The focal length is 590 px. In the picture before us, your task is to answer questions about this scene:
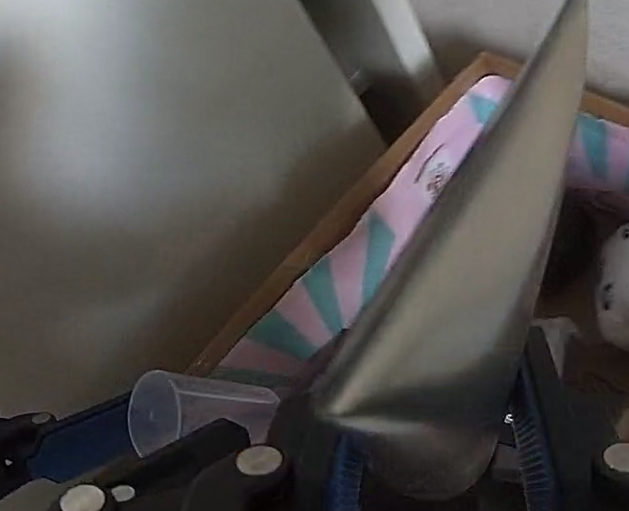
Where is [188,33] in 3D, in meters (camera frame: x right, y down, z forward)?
(-0.052, -0.085, 0.217)

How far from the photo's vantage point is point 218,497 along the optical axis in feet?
0.255

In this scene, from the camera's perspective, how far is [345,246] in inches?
10.56

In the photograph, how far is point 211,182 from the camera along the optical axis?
263mm

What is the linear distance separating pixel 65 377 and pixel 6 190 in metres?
0.101

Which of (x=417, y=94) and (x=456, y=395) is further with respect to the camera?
(x=417, y=94)

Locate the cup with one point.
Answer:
(190, 409)

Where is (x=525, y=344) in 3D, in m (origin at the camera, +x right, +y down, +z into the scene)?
(0.040, 0.018, 0.108)

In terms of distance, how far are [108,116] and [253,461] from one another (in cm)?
17.0

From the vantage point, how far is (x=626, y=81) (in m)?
0.217

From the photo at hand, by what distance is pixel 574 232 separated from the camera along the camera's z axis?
0.279m

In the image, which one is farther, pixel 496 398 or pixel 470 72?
pixel 470 72

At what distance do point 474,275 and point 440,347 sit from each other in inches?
0.52

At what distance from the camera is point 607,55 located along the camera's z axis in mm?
214

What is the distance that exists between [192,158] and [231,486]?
0.190 metres

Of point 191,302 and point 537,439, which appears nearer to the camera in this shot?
point 537,439

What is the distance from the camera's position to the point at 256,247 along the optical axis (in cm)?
29.8

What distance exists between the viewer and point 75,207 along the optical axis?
0.740ft
